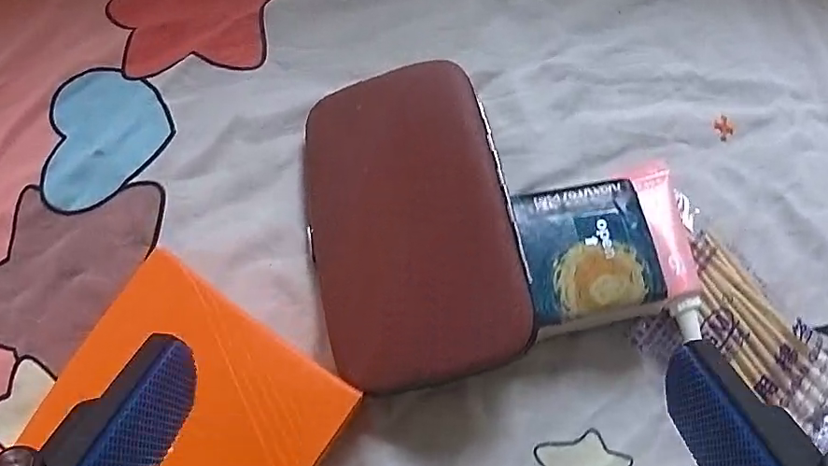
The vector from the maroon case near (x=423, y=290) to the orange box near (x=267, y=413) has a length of 57 mm.
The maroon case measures 63 mm across.
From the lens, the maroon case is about 164 mm away.
